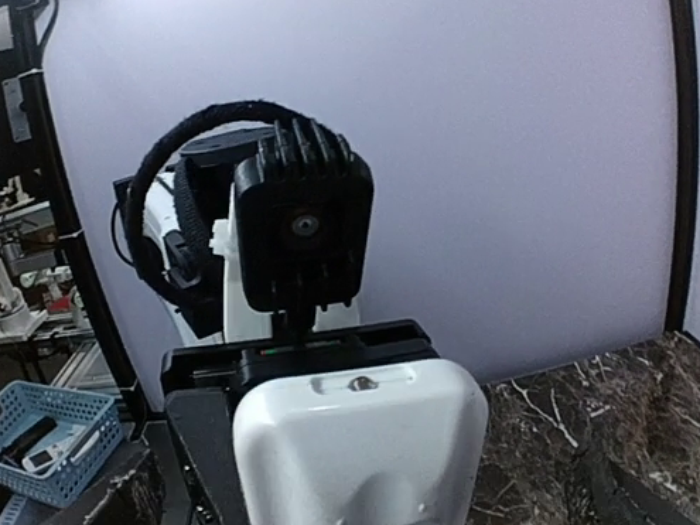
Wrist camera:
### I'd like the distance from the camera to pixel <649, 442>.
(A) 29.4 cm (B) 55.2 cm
B

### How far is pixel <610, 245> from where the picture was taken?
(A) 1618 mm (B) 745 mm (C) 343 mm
B

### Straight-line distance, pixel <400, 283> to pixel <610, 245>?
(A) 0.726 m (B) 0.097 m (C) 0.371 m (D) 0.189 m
C

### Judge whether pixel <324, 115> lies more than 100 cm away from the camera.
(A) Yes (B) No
B

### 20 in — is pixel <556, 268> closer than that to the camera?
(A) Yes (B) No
B

